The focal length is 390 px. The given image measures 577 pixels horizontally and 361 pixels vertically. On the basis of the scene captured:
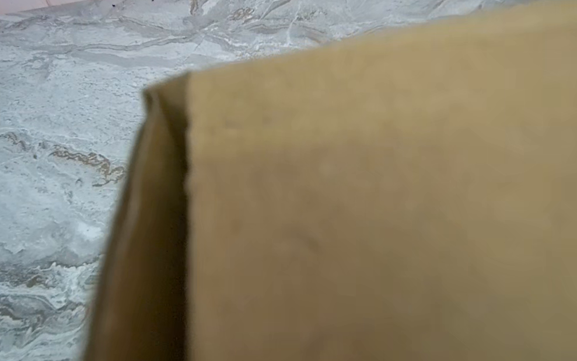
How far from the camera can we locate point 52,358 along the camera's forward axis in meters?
0.180

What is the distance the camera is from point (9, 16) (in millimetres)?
373

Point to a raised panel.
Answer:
(490,245)

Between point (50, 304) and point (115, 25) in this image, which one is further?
point (115, 25)

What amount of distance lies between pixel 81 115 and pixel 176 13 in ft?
0.433

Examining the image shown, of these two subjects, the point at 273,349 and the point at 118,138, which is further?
the point at 118,138

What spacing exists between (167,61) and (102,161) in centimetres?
10.0

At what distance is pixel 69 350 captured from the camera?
0.182 m

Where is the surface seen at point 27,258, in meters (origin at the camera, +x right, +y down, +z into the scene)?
(-0.148, 0.041, 0.211)

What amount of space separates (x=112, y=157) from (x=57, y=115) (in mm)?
71

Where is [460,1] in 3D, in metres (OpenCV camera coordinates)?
(0.137, -0.136, 0.323)

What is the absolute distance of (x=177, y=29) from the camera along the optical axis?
0.331 m

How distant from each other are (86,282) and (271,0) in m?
0.267

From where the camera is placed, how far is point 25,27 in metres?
0.355

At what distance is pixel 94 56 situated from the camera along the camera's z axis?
1.043 ft

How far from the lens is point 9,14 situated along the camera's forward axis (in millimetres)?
375

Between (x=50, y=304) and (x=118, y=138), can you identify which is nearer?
(x=50, y=304)

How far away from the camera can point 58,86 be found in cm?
29.8
